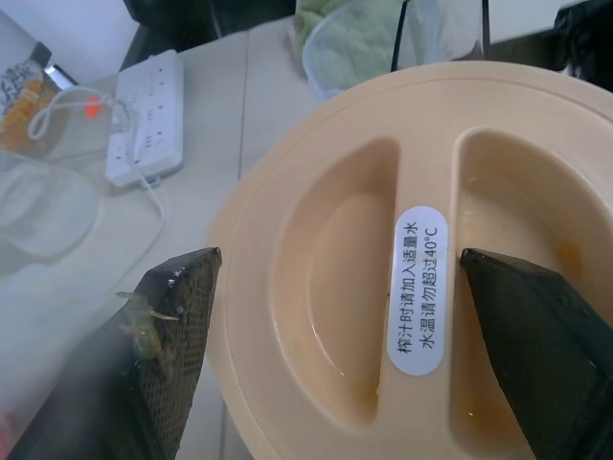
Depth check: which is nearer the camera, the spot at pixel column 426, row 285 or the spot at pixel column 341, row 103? spot at pixel column 426, row 285
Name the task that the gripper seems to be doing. Gripping a juicer lid by its handle
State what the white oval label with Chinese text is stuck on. The central bar of the peach-colored lid
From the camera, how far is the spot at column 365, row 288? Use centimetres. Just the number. 11.1
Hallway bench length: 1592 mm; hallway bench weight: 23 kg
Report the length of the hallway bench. The hallway bench is 1592 mm long.
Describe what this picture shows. Two dark gripper fingers are positioned around the central bar of a round peach-colored lid with a white Chinese label, above a light surface with a white power strip, clear containers and a green cloth in the background.
